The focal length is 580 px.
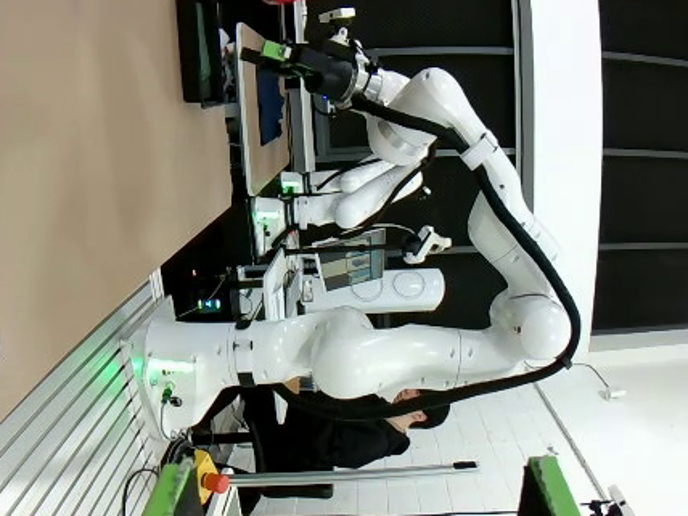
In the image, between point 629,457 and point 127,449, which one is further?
point 629,457

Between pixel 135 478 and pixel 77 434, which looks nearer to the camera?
pixel 77 434

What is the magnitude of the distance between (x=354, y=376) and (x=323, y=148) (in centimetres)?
415.2

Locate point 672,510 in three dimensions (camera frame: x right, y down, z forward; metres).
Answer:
(2.167, 1.626, 3.146)

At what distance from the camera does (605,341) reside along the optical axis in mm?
5204

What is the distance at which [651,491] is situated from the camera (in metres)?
3.359

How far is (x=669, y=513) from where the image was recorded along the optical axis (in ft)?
10.230

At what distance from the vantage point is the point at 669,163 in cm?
481.8

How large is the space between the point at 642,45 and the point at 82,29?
5.276 meters

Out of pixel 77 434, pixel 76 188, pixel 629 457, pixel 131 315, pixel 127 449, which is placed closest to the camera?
pixel 76 188

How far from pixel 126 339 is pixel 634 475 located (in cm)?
383.5

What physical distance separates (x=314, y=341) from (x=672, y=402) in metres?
4.476

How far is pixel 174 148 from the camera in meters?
0.748

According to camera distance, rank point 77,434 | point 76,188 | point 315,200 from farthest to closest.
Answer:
point 315,200, point 77,434, point 76,188

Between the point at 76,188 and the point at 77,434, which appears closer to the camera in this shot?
the point at 76,188

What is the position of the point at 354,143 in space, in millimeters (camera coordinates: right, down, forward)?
(85, -976, 4912)

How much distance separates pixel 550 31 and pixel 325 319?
14.073 feet

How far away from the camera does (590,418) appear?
422.2cm

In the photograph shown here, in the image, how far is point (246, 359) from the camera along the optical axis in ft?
3.123

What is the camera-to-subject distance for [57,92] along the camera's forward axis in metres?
0.430

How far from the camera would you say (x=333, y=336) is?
92.3 centimetres

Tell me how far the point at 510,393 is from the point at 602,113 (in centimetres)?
260.5

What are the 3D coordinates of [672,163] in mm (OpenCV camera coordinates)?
(3057, -947, 4818)
